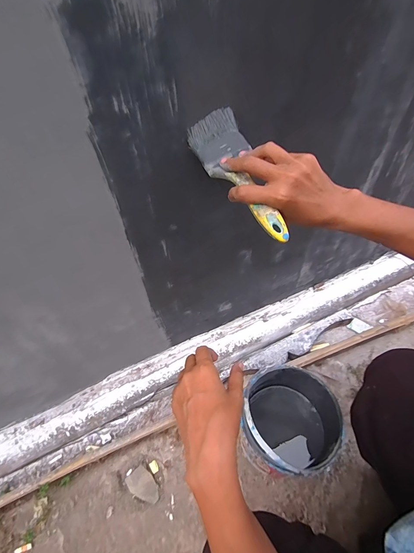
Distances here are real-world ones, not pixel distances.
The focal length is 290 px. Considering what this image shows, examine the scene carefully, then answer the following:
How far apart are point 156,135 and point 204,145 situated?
0.204 ft

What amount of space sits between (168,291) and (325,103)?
415 mm

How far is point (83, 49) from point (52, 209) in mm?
185

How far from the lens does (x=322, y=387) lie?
1.820ft

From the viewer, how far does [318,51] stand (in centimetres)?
37.8

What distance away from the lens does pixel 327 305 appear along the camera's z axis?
0.810m

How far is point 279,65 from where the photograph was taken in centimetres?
37.3

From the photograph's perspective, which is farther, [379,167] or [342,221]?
[379,167]

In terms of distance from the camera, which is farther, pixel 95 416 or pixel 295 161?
pixel 95 416

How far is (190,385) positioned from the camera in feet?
1.021

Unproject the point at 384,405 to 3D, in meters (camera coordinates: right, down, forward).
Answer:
(0.259, 0.189, 0.414)

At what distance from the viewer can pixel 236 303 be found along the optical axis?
2.443 ft

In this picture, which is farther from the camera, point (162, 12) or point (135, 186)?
point (135, 186)

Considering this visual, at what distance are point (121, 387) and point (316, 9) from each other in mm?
759

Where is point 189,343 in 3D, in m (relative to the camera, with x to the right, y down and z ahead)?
(-0.048, 0.181, 0.770)

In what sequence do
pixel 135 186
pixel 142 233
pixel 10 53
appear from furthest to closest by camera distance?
pixel 142 233, pixel 135 186, pixel 10 53

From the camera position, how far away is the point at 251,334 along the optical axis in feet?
2.480

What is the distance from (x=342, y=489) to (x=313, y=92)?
758mm

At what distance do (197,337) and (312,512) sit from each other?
0.449 metres

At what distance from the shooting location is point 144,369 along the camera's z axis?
72.4 cm

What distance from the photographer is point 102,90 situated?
30.6cm

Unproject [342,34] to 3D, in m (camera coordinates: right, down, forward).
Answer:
(0.176, -0.316, 0.375)

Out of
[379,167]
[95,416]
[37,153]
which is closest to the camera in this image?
[37,153]
